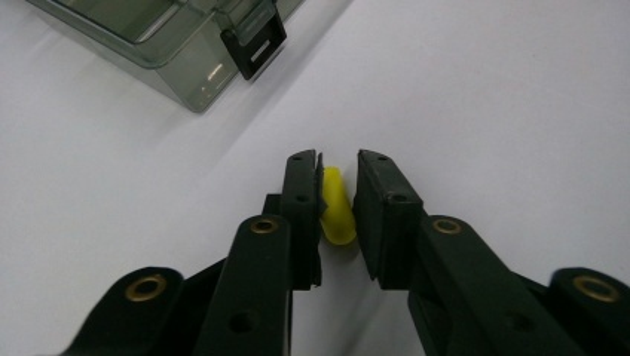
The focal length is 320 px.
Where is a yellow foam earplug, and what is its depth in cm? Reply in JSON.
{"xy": [338, 218], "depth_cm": 9.3}
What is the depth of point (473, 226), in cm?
10.3
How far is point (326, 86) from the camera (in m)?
0.134
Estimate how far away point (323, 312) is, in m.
0.100
